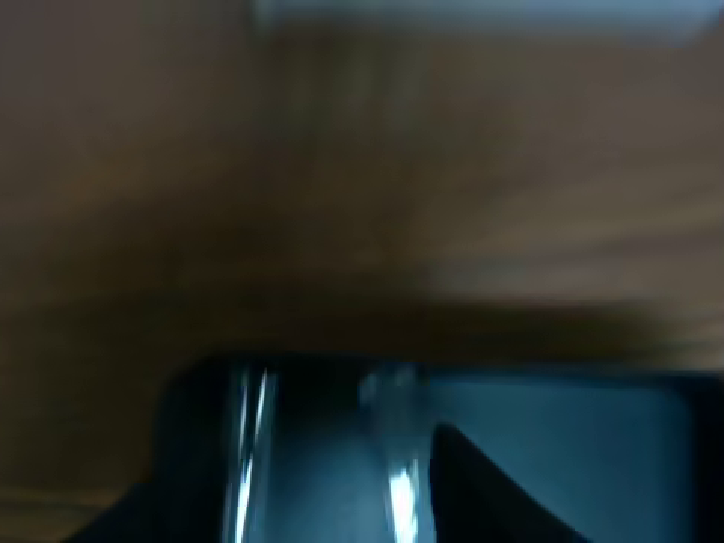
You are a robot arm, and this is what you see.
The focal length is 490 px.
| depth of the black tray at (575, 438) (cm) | 17.8 |
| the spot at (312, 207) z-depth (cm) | 18.1 |
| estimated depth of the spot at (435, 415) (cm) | 17.6 |
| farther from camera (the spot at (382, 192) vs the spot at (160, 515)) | spot at (382, 192) |
